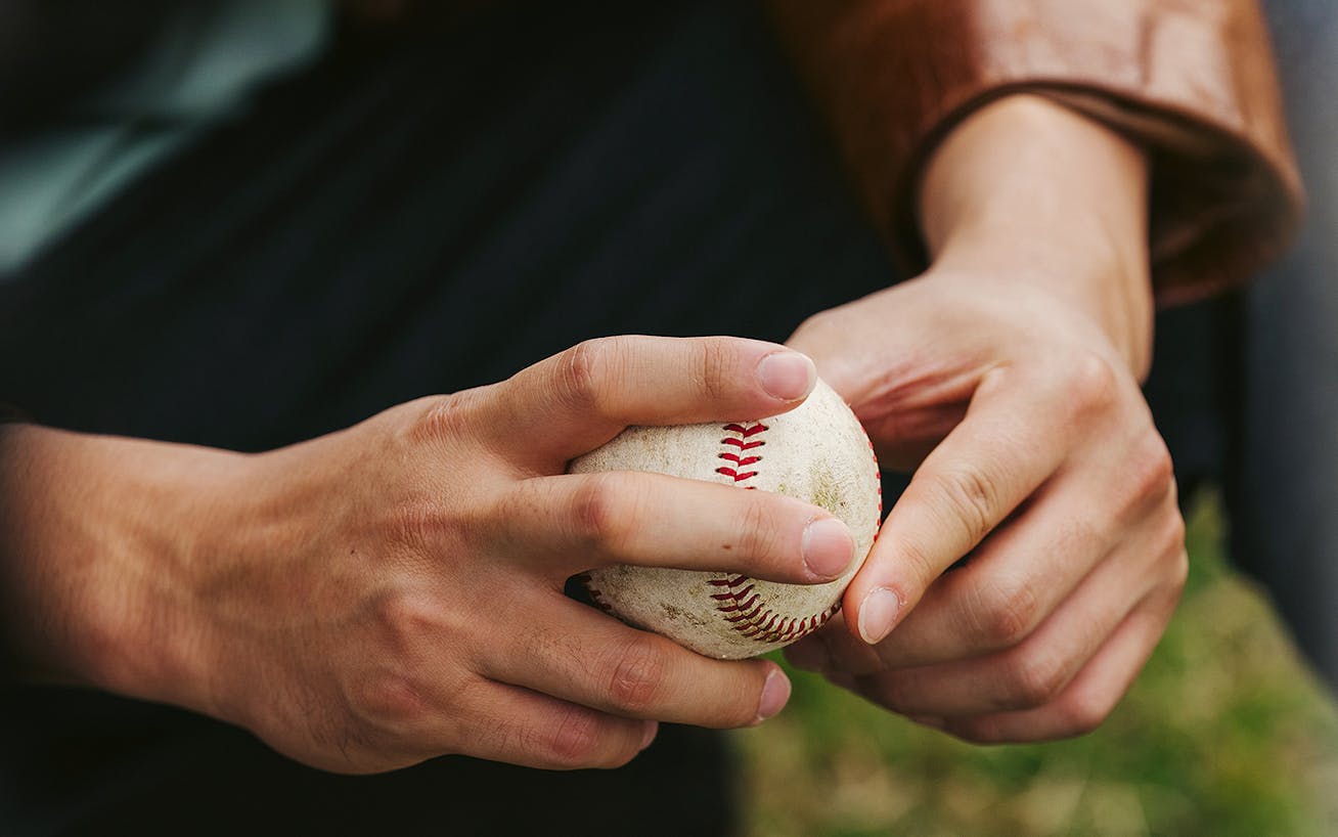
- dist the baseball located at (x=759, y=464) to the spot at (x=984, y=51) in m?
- I'd say 0.207 m.
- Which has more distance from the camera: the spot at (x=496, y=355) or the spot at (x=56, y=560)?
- It would be the spot at (x=496, y=355).
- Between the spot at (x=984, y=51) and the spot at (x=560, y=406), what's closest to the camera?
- It looks like the spot at (x=560, y=406) is nearer.
